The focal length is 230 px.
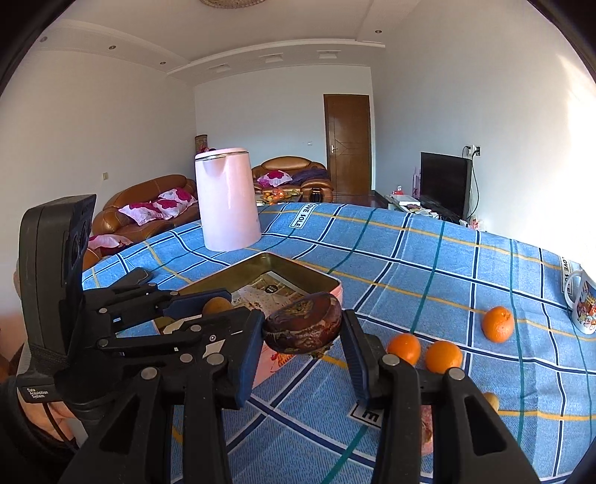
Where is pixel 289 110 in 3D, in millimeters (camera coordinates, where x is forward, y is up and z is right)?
(3658, 2745, -203)

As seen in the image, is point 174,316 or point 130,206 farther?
point 130,206

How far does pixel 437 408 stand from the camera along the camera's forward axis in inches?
2.23

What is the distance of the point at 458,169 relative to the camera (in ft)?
4.082

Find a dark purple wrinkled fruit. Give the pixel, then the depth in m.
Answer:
[304, 328], 0.098 m

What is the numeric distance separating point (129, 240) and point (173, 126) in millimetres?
2844

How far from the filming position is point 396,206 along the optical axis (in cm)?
210.6

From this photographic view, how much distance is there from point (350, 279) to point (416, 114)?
104.79 inches

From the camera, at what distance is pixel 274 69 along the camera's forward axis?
326.8 cm

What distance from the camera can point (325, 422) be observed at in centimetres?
15.3

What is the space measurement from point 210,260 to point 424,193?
2.059 meters

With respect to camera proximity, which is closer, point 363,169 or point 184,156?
point 184,156

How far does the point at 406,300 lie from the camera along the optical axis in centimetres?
29.0

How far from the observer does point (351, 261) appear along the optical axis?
0.400 meters

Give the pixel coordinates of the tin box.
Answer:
(328, 285)

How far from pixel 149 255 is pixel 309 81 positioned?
445.6 centimetres

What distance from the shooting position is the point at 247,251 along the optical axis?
0.466 metres

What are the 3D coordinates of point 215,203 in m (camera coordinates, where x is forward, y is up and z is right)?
(0.441, 0.109, -0.175)

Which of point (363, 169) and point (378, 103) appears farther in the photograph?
point (363, 169)
